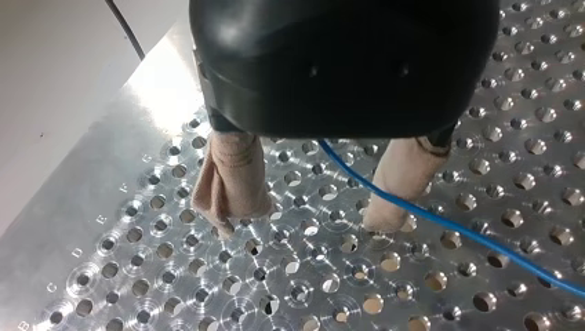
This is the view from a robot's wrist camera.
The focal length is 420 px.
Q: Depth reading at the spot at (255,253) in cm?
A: 20.0 centimetres
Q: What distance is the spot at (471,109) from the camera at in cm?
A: 21.9 centimetres
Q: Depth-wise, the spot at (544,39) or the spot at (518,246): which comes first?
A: the spot at (518,246)
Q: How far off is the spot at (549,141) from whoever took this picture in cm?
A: 20.2 centimetres
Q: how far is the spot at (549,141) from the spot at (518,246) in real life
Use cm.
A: 5.8 centimetres
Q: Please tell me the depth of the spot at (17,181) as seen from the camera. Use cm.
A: 117.1 centimetres
